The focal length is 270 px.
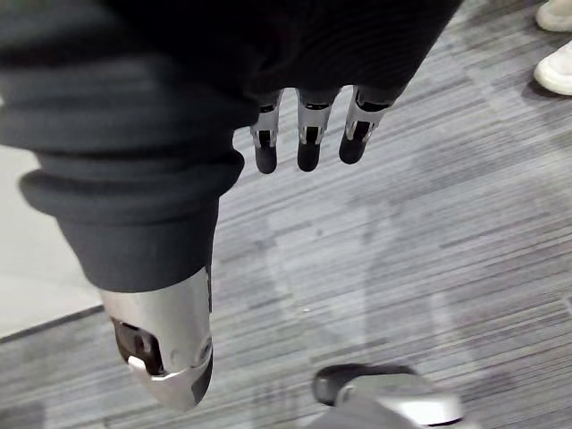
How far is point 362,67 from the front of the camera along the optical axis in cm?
7.6

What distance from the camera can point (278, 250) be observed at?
63.3 cm

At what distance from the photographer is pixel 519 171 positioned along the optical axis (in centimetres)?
55.3

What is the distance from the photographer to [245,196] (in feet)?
2.31

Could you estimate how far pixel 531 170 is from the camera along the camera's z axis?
0.55 metres

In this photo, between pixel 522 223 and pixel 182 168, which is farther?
pixel 522 223

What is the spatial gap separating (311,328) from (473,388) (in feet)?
0.96

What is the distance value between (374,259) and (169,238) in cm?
56.5

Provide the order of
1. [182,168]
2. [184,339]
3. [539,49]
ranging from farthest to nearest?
[539,49], [184,339], [182,168]

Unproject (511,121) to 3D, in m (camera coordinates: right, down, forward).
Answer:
(0.514, -0.230, 0.591)

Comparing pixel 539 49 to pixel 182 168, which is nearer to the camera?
pixel 182 168

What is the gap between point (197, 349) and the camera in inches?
3.23

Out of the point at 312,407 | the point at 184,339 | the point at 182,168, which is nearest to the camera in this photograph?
the point at 182,168

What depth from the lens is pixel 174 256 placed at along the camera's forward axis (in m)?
0.06

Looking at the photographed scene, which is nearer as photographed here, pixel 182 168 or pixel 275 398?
pixel 182 168

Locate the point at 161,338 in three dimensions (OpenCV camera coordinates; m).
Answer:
(-0.033, 0.031, 0.075)

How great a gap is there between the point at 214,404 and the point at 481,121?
33.51 inches

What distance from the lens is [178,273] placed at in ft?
0.22

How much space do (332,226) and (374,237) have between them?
0.308 feet

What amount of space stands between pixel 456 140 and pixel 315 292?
0.47 metres

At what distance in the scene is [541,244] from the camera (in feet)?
1.65

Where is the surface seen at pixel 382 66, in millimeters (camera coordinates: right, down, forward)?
(30, -46, 78)

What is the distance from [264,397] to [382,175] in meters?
0.54
